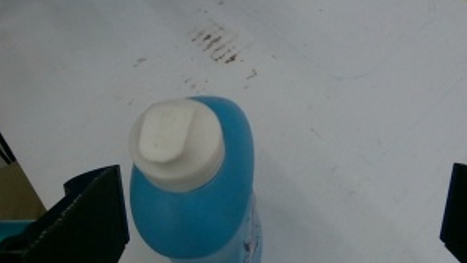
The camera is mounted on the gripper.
Question: Jaw opening for the white cap? Roughly is fine.
Answer: 3 centimetres

Question: I'd like the distance from the camera to the white cap. Roughly is fine.
Answer: 12 centimetres

